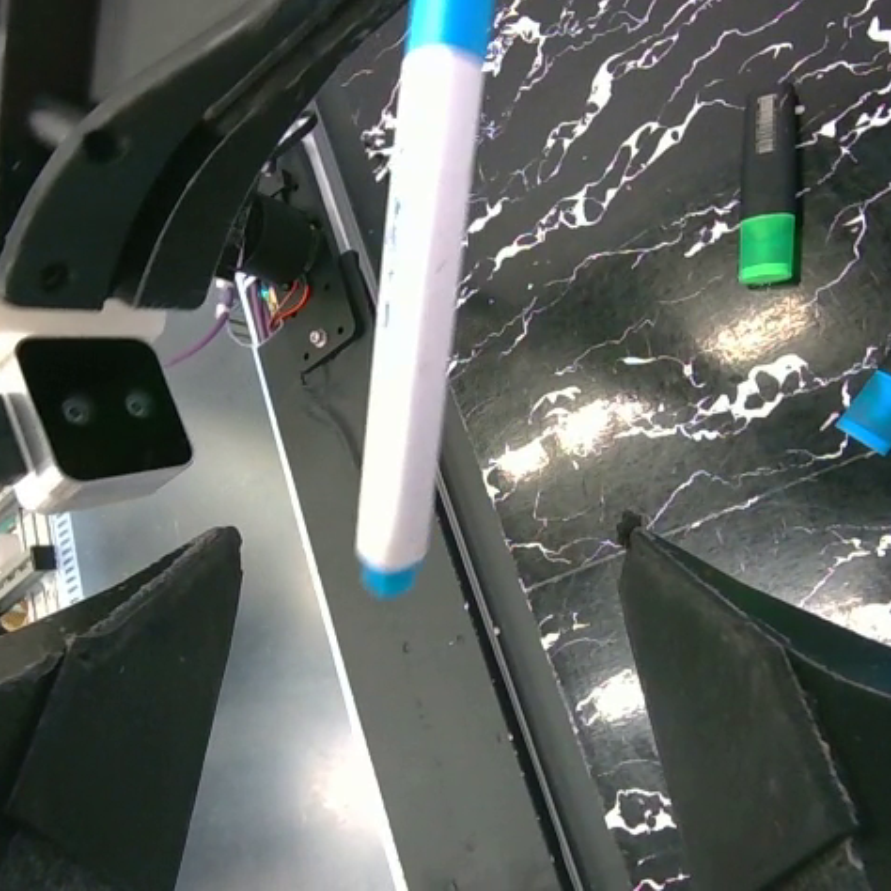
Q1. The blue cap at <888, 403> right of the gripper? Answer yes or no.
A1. Yes.

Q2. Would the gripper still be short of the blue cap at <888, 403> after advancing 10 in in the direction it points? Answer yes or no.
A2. No.

